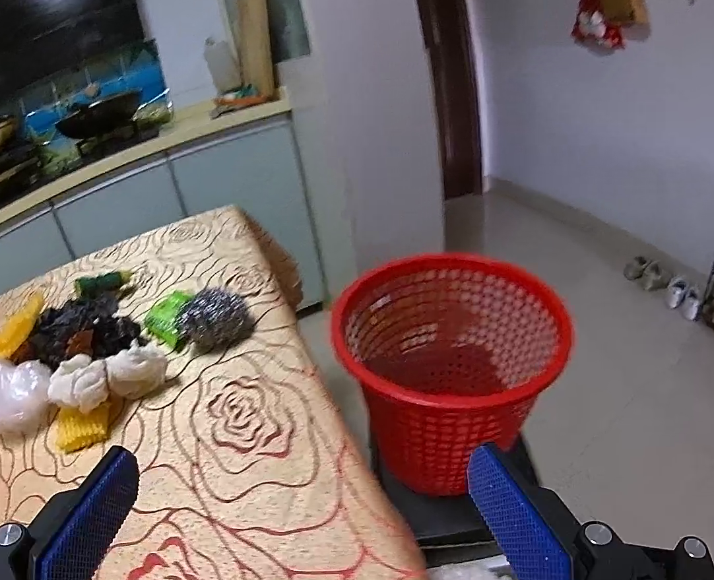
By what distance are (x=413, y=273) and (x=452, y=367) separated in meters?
0.129

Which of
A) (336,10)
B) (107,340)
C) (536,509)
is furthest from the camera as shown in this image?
(336,10)

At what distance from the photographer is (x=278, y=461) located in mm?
223

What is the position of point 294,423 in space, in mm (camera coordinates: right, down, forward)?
(-39, 85, 248)

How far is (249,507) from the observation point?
0.197 meters

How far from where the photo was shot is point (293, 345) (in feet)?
1.037

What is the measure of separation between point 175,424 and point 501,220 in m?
2.062

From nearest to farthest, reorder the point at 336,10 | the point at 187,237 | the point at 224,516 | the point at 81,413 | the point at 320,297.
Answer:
the point at 224,516
the point at 81,413
the point at 187,237
the point at 336,10
the point at 320,297

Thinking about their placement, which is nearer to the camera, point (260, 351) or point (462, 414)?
point (462, 414)

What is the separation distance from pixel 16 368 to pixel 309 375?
0.247 meters

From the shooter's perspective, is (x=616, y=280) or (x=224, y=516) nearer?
(x=224, y=516)

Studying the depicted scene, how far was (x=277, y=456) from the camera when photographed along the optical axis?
227mm

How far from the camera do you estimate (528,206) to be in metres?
2.187

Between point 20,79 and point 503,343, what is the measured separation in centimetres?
170.7

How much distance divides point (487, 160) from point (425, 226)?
1.456m

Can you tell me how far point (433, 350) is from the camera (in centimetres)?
45.8

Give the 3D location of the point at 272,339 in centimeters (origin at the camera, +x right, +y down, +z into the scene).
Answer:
(-6.9, 4.0, 32.5)

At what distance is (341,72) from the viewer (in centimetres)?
89.2

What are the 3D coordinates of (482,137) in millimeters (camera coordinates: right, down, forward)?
(790, -946, 2310)

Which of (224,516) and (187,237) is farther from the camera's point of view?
(187,237)

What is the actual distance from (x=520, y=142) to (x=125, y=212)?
202.9 centimetres

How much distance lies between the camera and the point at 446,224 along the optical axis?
2080 millimetres

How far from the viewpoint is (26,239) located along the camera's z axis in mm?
874
